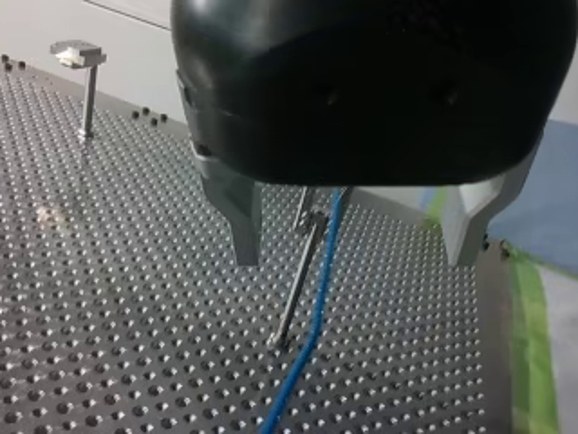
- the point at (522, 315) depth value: 23.5 inches
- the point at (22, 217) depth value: 20.1 inches
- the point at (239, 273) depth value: 20.5 inches
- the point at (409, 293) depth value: 22.5 inches
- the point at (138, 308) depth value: 17.4 inches
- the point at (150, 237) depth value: 21.2 inches
